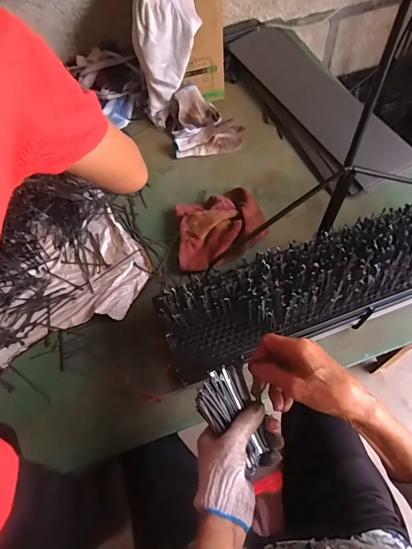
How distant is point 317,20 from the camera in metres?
1.192

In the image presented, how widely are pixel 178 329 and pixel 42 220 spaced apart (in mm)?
429

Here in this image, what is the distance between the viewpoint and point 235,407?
0.420 metres

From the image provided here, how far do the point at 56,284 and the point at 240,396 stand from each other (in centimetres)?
44.1

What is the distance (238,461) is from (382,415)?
158mm

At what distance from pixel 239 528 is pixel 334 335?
1.160ft

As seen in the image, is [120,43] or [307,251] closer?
[307,251]

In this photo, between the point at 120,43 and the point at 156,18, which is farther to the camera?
the point at 120,43

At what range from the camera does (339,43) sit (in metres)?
1.278

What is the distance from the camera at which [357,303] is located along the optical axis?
20.99 inches

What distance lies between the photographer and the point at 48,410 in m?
0.549

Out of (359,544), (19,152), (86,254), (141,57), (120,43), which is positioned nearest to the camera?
(19,152)

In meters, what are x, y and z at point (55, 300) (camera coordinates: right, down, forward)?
(-0.285, 0.050, 0.668)

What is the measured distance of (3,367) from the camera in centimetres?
60.4

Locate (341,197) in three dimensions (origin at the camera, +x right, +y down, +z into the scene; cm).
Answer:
(20.3, -11.4, 53.2)

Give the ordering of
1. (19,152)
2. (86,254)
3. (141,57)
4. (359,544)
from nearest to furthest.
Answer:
(19,152)
(359,544)
(86,254)
(141,57)

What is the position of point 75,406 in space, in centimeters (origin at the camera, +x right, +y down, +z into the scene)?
(-20.8, 21.1, 55.5)

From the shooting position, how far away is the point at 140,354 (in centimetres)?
60.9

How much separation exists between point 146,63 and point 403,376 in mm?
1153

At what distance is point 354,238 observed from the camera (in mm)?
542

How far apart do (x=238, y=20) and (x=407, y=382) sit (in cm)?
124.2

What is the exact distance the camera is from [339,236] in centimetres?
54.5

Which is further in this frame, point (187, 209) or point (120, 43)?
point (120, 43)
